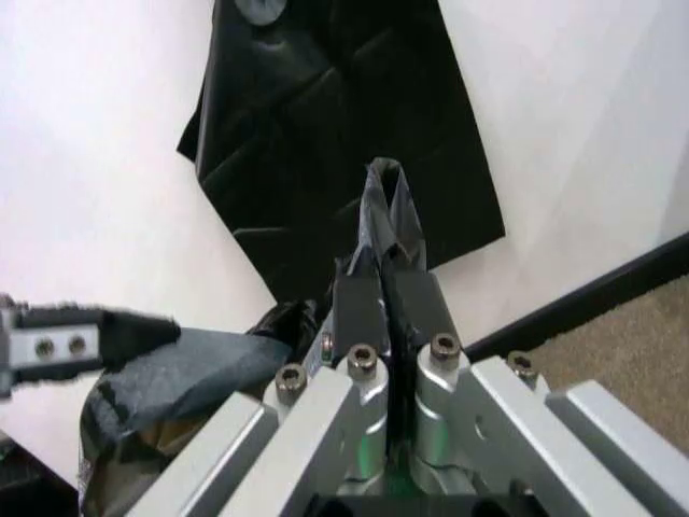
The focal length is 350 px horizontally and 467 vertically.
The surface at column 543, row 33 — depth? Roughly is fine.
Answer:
The surface at column 543, row 33 has a depth from the camera of 40 centimeters.
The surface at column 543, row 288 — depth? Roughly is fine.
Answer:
The surface at column 543, row 288 has a depth from the camera of 53 centimeters.
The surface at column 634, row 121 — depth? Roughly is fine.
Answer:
The surface at column 634, row 121 has a depth from the camera of 43 centimeters.
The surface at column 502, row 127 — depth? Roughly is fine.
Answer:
The surface at column 502, row 127 has a depth from the camera of 44 centimeters.
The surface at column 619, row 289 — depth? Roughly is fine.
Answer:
The surface at column 619, row 289 has a depth from the camera of 52 centimeters.
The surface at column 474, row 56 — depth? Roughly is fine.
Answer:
The surface at column 474, row 56 has a depth from the camera of 41 centimeters.
